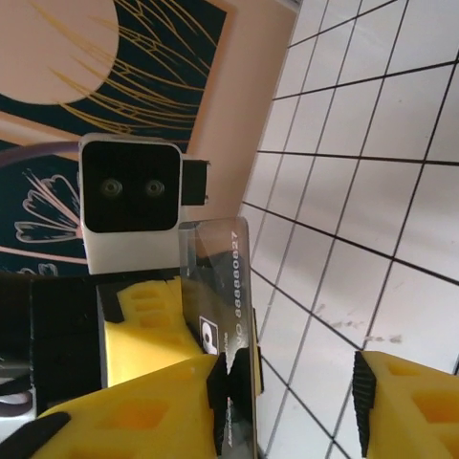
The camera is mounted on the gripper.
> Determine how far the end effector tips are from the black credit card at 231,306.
About 2.2 cm
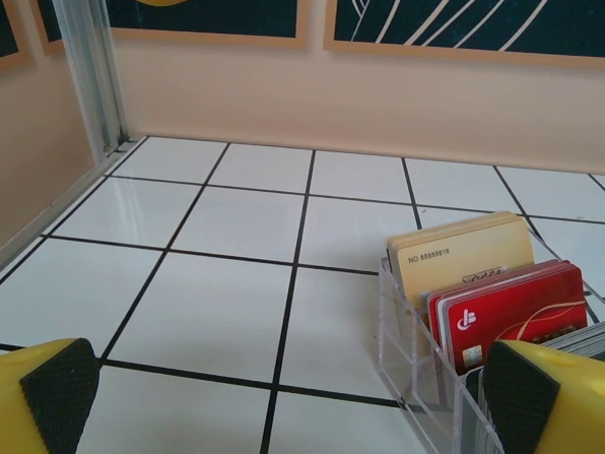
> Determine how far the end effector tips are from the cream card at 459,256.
About 14.4 cm
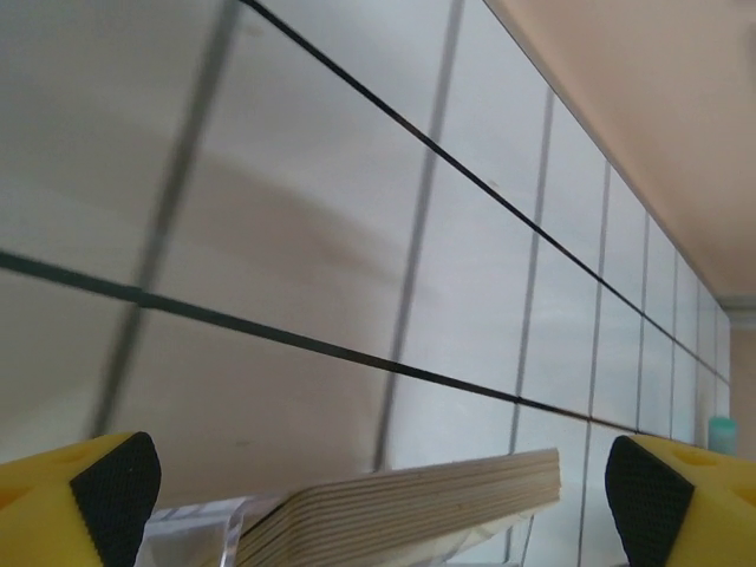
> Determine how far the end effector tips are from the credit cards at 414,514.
About 1.6 cm
